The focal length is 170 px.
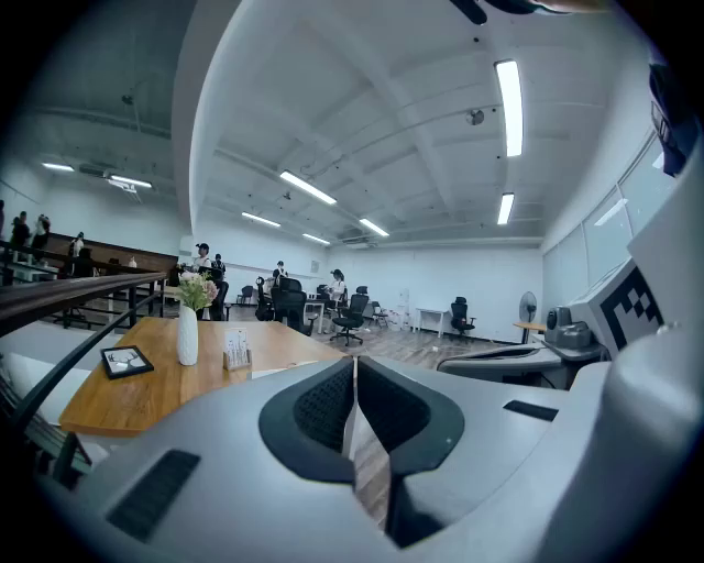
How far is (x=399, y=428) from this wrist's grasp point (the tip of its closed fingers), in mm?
53

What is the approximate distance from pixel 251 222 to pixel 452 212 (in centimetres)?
641.2

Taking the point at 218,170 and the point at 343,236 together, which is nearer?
the point at 218,170

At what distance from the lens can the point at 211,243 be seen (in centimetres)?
413.0

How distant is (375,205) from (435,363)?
421.3cm

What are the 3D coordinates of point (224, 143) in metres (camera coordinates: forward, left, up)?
(2.202, 2.454, 2.615)

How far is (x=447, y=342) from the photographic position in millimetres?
3725

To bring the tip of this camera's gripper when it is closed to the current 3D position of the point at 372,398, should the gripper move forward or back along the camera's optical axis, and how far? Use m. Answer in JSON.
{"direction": "back", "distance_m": 0.025}

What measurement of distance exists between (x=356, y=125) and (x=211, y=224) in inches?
190.49

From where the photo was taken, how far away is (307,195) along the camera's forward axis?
4.083 m

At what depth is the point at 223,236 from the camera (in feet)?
14.468

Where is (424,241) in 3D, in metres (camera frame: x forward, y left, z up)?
(4.947, -2.277, 1.170)

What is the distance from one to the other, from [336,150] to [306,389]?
3.598 metres

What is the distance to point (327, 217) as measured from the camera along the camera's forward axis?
5446 mm

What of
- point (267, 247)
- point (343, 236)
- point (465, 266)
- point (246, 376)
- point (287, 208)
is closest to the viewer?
point (246, 376)

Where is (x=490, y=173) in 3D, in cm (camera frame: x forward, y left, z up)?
(260.1, -296.9, 226.6)

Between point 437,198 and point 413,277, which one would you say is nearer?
point 437,198

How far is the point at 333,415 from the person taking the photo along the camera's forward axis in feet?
0.261

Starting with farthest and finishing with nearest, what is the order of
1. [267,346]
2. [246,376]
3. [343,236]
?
[343,236], [267,346], [246,376]

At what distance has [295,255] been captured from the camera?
20.796ft

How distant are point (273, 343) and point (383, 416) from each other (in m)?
0.913

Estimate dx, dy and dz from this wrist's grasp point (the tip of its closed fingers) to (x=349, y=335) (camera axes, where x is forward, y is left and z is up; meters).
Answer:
(3.278, 0.064, -1.163)

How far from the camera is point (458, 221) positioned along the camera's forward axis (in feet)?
14.140

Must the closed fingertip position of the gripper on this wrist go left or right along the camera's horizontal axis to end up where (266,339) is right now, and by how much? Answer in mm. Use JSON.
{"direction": "left", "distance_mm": 497}

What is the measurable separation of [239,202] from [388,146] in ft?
14.023

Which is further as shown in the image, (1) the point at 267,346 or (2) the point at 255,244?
(2) the point at 255,244

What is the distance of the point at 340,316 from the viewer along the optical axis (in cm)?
366.8
